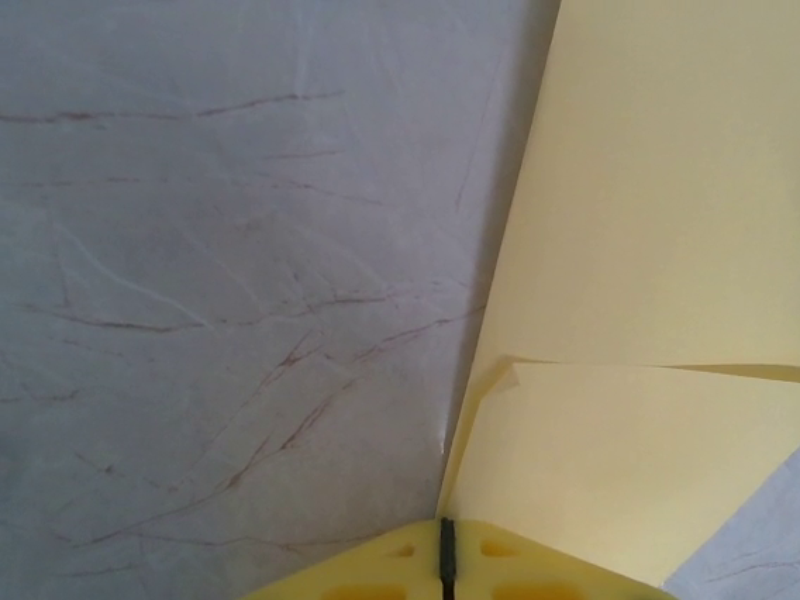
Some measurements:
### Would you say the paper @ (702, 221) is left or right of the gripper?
Right

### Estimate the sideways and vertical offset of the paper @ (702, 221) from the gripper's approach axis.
Right by 0.045 metres / up by 0.049 metres

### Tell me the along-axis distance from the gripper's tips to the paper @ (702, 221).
0.028 metres

